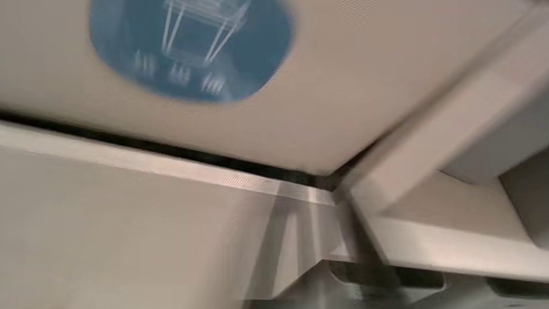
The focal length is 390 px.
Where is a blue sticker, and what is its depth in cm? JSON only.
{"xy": [192, 31], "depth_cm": 18.3}
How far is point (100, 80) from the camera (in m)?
0.20
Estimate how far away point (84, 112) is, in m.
0.23
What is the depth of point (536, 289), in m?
0.86
